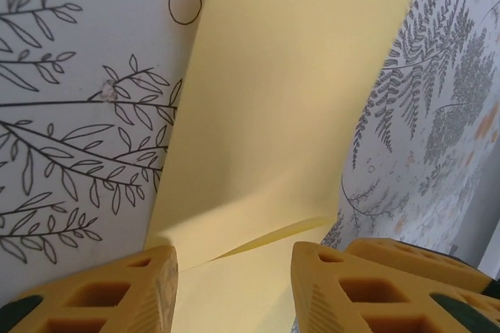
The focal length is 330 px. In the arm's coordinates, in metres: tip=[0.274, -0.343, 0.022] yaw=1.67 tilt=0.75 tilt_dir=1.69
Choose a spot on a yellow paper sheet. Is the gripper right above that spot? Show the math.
Yellow paper sheet: pixel (302, 17)
Where the gripper would land: (208, 240)
Error right in the image: about 0.037 m
Error up in the image: about 0.063 m
Image right, in the arm's axes = (cos(yaw), sin(yaw)) = (cos(1.67), sin(1.67)) = (-0.099, 0.995)
Image up, in the arm's axes = (-sin(yaw), cos(yaw)) = (-0.995, -0.099)
Move = error right * image right + error up * image up = 0.037 * (-0.099, 0.995) + 0.063 * (-0.995, -0.099) = (-0.066, 0.031) m
Goal = tip + move = (0.274, -0.343) + (-0.066, 0.031) = (0.208, -0.312) m
Distance to move = sqrt((-0.066)^2 + 0.031^2) = 0.073 m
Lined up (within 0.02 m)? 0.073 >= 0.02, so no
